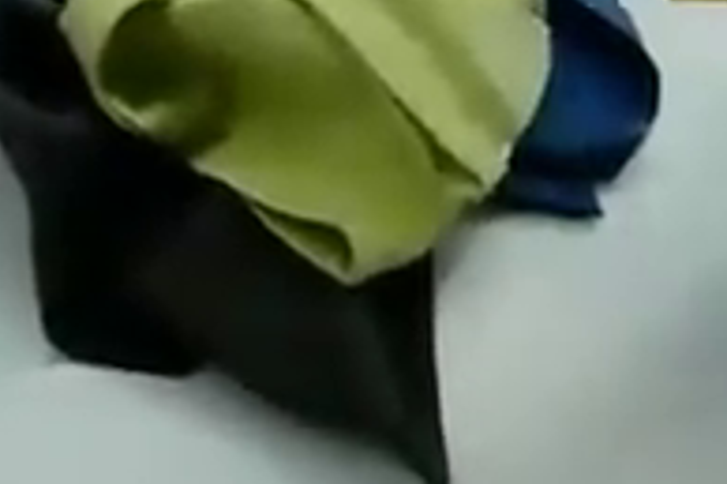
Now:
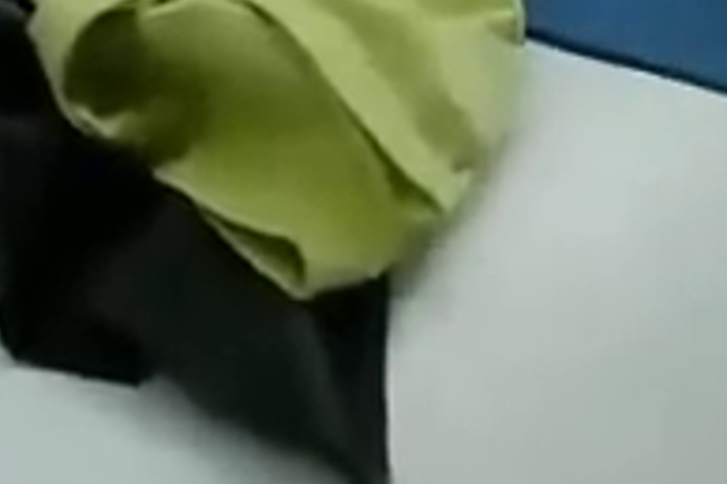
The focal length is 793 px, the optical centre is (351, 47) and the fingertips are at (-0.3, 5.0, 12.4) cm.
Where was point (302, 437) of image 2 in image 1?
[360, 423]
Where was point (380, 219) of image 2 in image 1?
[424, 201]
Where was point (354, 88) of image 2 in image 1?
[393, 69]
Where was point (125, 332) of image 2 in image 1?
[172, 322]
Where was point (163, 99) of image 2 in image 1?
[198, 88]
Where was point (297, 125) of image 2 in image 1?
[336, 109]
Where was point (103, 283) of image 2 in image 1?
[148, 274]
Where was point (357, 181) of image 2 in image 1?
[401, 164]
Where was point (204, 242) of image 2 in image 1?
[249, 231]
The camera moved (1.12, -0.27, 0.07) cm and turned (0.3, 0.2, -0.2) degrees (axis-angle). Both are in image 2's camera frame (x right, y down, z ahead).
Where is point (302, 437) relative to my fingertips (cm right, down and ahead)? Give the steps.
Same point in image 1: (360, 423)
Lens distortion: too large to triangulate
Depth ≈ 18.1 cm
Right of the camera ≈ -1.2 cm
Down from the camera ≈ 9.8 cm
Offset = (right, down, depth) − fingertips = (-1.2, 9.8, 18.1) − (-0.3, 5.0, 12.4) = (-0.9, 4.8, 5.7) cm
If I closed now, would that point be between the fingertips? no
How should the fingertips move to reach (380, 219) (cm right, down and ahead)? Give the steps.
Same point in image 1: (424, 201)
Lens distortion: small
Without the rotation = (424, 201) rotated by (-0.3, -0.2, 0.2) degrees = (421, 206)
Disparity in x = 421 − 380 = 41 px
Pixels from centre = 421 − 351 = 70 px
Depth = (focal length × move right − pixels from centre × move ahead) / disparity = (793 × 1.12 − 70 × 0.07) / 41 = (888.16 − 4.9) / 41 = 883.26 / 41 = 21.5 cm
Right of the camera = (x − centre x) × depth / focal length = (380 − 351) × 21.5 / 793 = 0.8 cm
Down from the camera = (y − centre y) × depth / focal length = (219 − 47) × 21.5 / 793 = 4.7 cm
Offset = (right, down, depth) − fingertips = (0.8, 4.7, 21.5) − (-0.3, 5.0, 12.4) = (1.1, -0.3, 9.1) cm
If I closed now, would that point be between the fingertips? no
